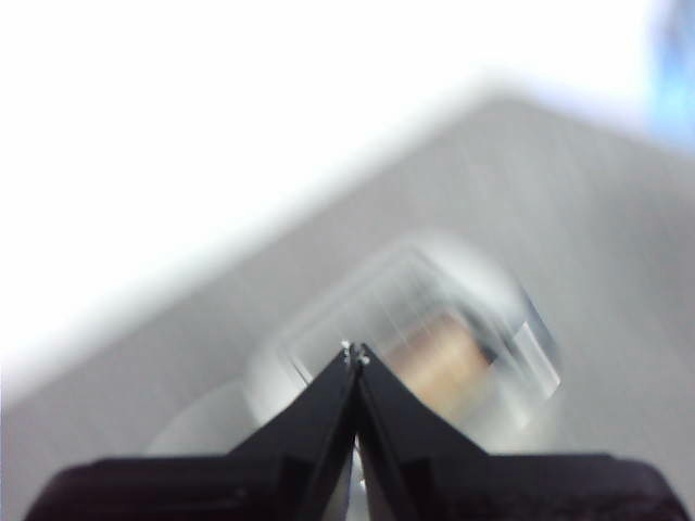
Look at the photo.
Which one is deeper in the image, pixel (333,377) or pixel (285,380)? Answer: pixel (285,380)
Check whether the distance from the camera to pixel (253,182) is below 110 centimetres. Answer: yes
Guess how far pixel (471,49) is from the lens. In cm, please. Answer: 101.6 centimetres
